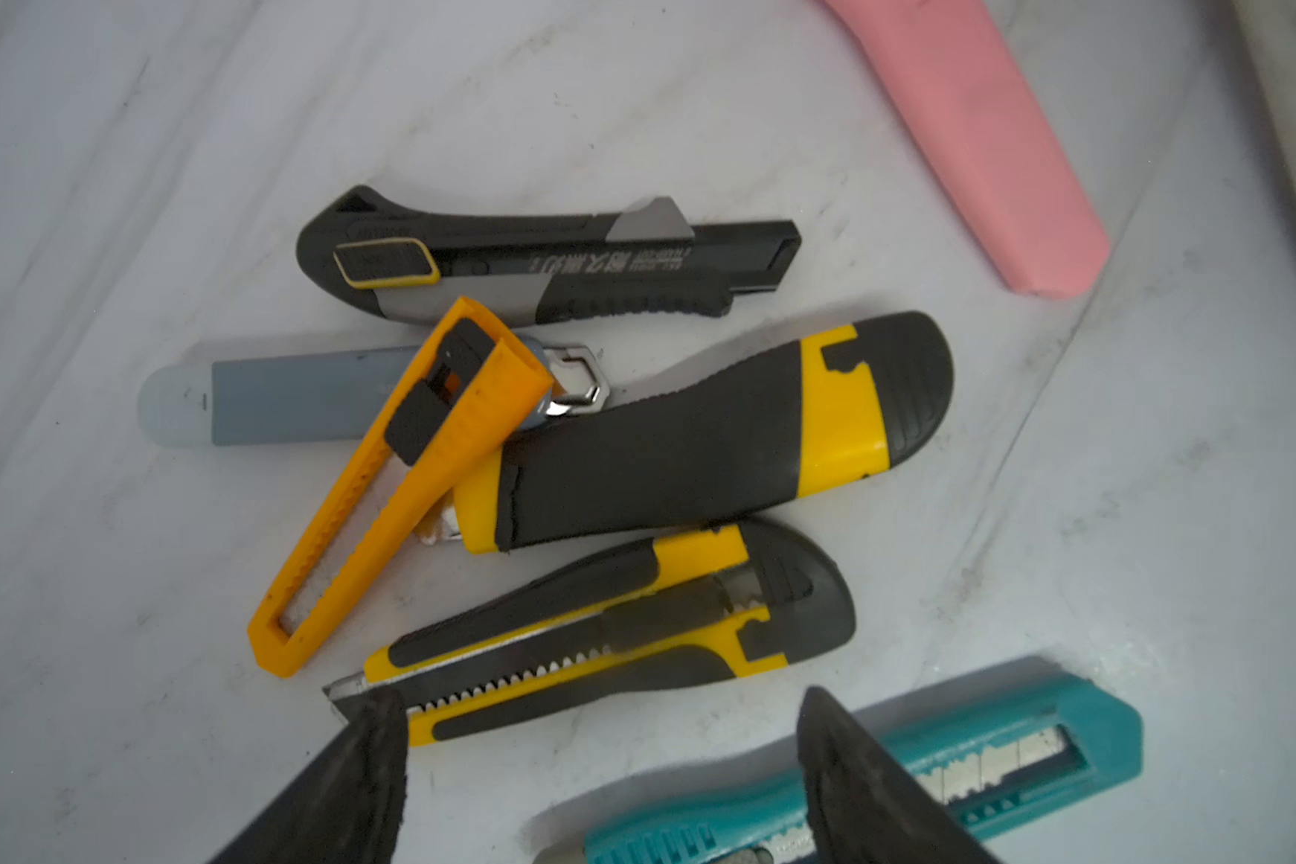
Which way, left or right in the image, would the orange cutter seen at 475,382 be shoved if the yellow-and-black cutter seen at 703,606 were pushed straight into it?
=> left
From the camera's view, which of the two is not the leftmost: the yellow-and-black cutter seen at 703,606 or the orange cutter seen at 475,382?
=> the yellow-and-black cutter
Taking image rows numbered from the top, is the row of the yellow-and-black cutter seen at 703,606 minus the row of the orange cutter seen at 475,382 negative or positive?
=> positive
Using top-left origin pixel coordinates, which of the orange cutter seen at 475,382 or the yellow-and-black cutter seen at 703,606 has the minimum vertical coordinate?
=> the orange cutter
